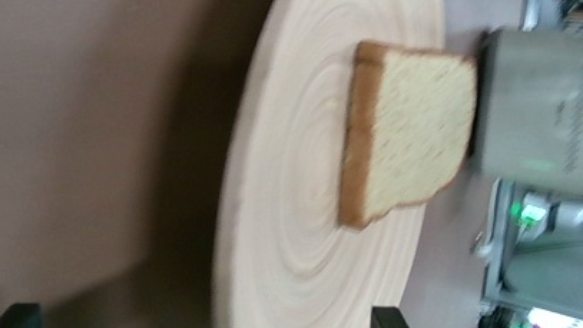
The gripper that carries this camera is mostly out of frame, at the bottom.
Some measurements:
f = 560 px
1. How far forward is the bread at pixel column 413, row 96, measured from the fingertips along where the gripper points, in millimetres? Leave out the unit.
163
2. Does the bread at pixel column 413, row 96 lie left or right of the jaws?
right
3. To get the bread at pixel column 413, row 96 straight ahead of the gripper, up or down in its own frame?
up
